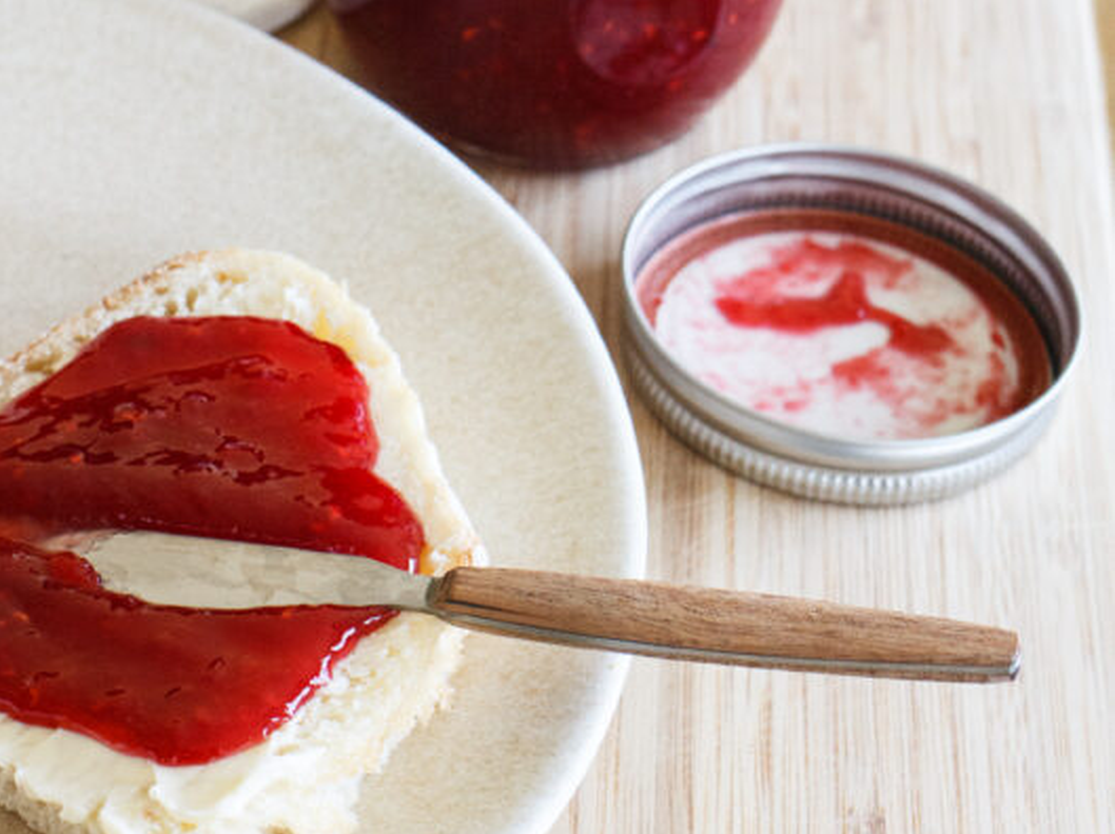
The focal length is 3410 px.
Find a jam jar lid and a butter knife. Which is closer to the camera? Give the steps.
Jam jar lid: pixel (846, 321), depth ≈ 57.1 cm
Butter knife: pixel (557, 607), depth ≈ 47.0 cm
Compare the depths: 47.0 < 57.1
Answer: butter knife
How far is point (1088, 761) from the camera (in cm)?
51.9
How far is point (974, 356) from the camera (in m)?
0.567
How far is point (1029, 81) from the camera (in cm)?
64.1
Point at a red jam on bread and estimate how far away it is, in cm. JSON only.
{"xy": [144, 472], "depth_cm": 48.6}
